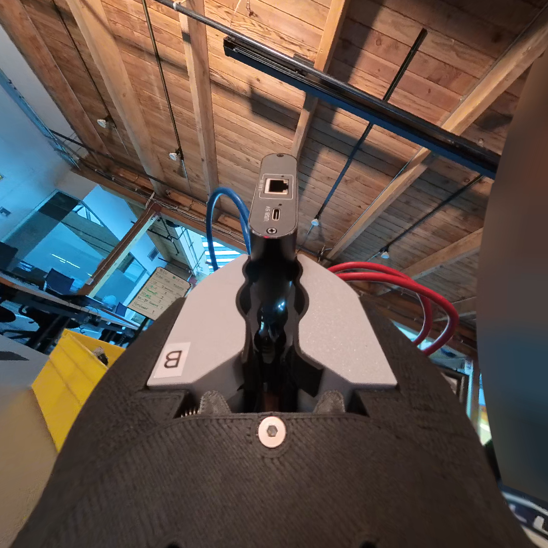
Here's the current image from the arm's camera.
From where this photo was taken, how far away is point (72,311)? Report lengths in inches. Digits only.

93.0

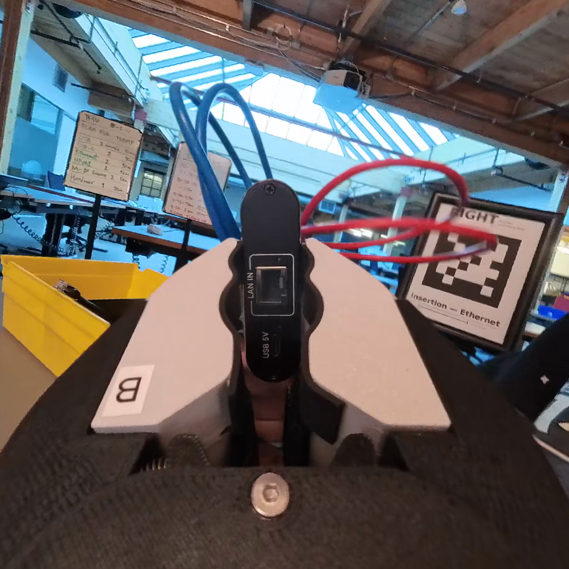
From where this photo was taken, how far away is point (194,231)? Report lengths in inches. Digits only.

110.5

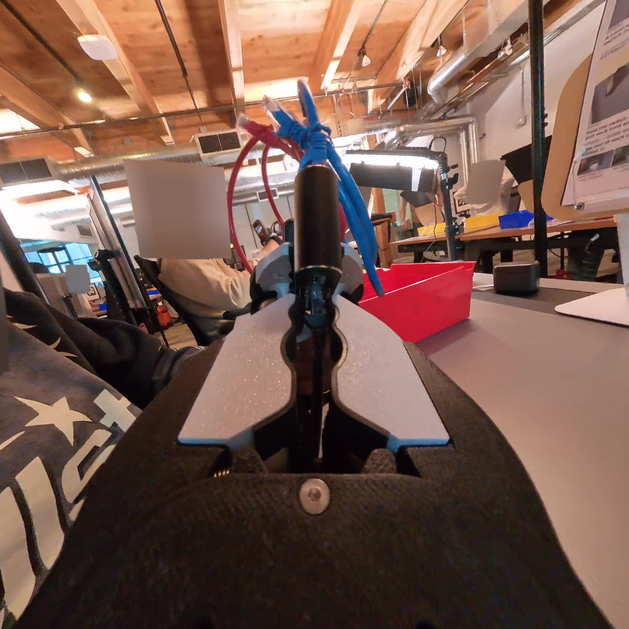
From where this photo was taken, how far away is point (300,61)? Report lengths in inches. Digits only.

147.1

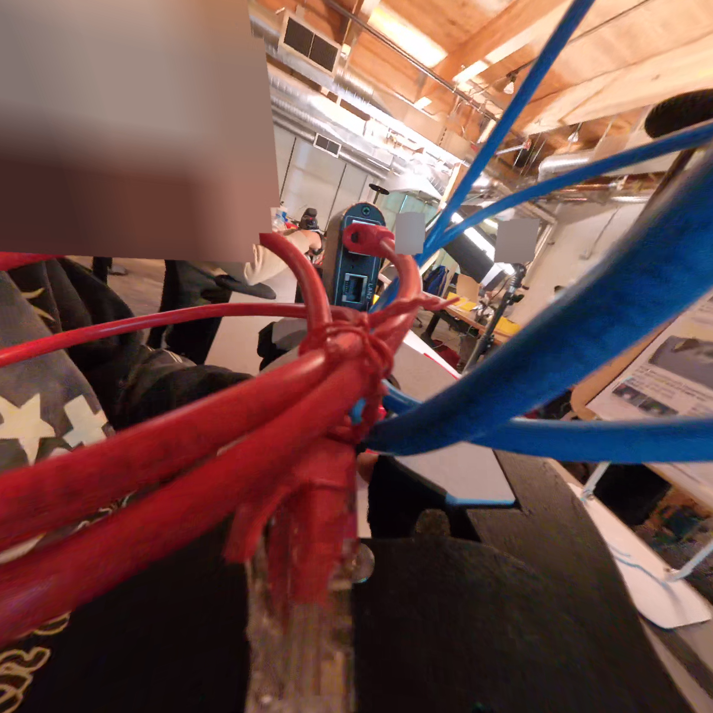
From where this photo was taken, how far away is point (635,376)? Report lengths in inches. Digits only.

19.2

